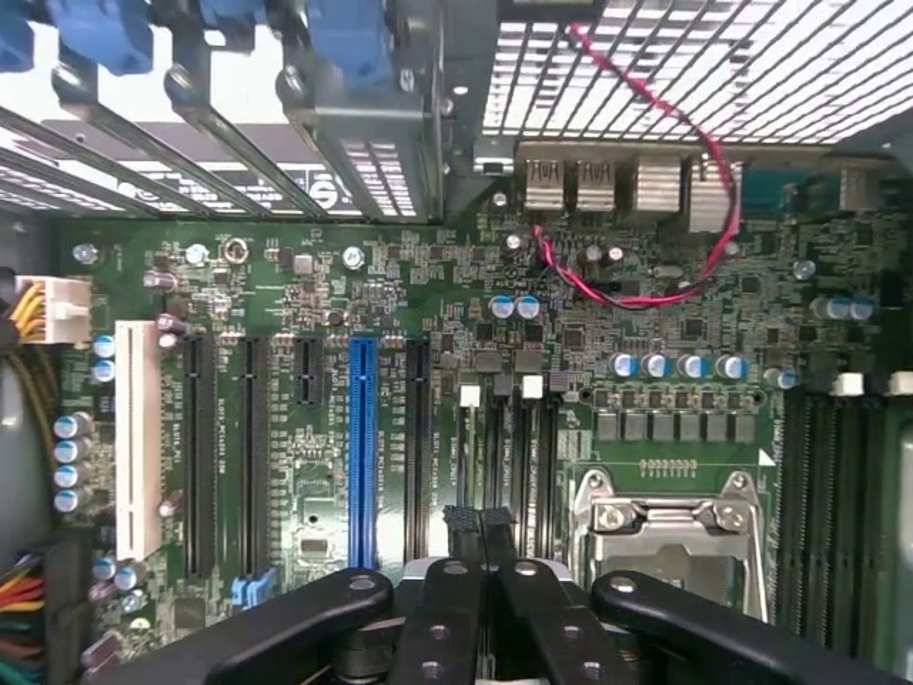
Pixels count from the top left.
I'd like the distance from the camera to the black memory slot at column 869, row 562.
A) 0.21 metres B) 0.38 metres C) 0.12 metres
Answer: A)
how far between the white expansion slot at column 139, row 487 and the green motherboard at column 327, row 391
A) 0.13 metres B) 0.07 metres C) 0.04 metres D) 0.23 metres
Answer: B)
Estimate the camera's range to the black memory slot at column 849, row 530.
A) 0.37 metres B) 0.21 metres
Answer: B)
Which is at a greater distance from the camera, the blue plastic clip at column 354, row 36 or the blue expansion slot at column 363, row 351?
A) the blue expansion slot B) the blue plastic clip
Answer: A)
